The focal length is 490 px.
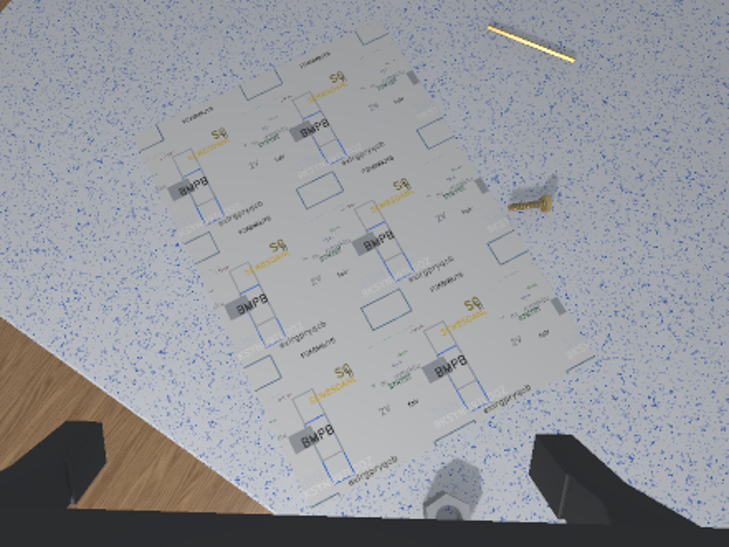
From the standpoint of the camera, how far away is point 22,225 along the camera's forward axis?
0.34 m

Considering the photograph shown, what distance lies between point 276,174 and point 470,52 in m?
0.17

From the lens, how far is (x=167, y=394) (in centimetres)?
31.3

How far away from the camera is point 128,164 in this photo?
357mm

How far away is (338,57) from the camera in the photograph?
0.39 m

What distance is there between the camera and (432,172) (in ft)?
1.21

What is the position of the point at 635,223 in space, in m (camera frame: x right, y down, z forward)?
(0.185, -0.032, 0.368)

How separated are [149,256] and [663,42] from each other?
1.354 ft

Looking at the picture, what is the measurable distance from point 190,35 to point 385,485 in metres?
0.36

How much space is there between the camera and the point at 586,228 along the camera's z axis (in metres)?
0.36

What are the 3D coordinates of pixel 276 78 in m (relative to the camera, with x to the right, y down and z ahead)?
(-0.069, -0.147, 0.384)

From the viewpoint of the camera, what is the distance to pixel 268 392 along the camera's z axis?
1.041 feet

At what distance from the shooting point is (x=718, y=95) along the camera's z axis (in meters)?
0.40

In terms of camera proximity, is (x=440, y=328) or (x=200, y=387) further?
(x=440, y=328)

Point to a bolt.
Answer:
(539, 204)

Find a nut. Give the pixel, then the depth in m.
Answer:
(442, 501), 0.294 m

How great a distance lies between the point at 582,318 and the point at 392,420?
145 millimetres
